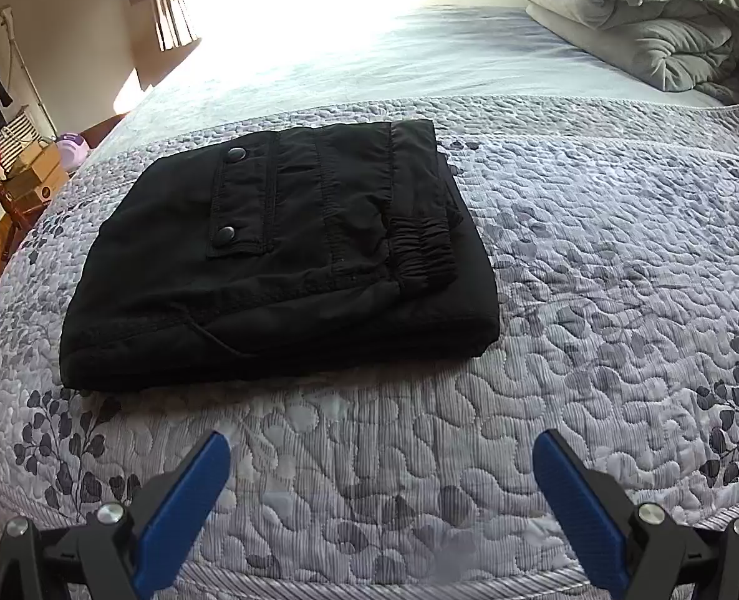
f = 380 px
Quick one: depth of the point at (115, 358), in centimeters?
21.3

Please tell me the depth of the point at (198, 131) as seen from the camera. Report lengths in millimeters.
589

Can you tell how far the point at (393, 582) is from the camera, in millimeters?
175

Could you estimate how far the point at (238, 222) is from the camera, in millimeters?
256

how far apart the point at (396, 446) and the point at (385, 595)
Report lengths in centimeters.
9.4

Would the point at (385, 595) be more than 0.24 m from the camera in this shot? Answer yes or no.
no

